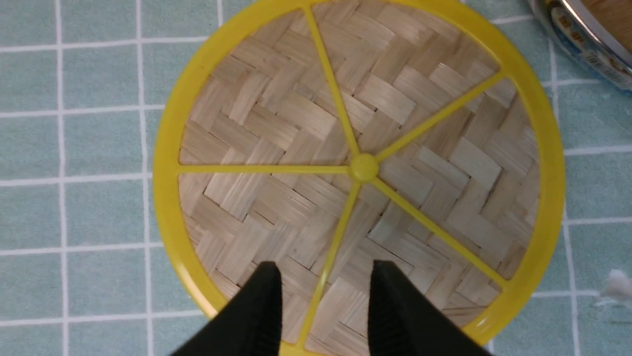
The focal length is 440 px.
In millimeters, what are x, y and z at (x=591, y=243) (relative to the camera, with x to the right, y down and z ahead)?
(150, 33, 245)

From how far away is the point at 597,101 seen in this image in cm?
24.8

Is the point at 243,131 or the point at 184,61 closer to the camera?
the point at 243,131

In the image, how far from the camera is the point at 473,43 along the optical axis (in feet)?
0.777

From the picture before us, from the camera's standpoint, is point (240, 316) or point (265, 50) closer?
point (240, 316)

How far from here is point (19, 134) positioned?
0.253 metres

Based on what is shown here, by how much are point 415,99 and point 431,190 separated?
0.153ft

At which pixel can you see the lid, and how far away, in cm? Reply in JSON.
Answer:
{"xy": [404, 99], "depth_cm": 22.4}

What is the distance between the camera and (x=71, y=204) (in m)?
0.251

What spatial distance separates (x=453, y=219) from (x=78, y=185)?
204 mm

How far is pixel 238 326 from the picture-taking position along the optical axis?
0.083m

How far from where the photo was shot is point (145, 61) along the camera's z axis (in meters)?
0.255

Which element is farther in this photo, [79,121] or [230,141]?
[79,121]

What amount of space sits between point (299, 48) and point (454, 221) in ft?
0.389

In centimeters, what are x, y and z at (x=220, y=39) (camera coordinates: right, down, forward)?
(-5.2, -7.8, 24.1)

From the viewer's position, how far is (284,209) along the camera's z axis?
0.220m

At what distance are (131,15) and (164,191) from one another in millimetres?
106

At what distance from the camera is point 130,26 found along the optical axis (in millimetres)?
256
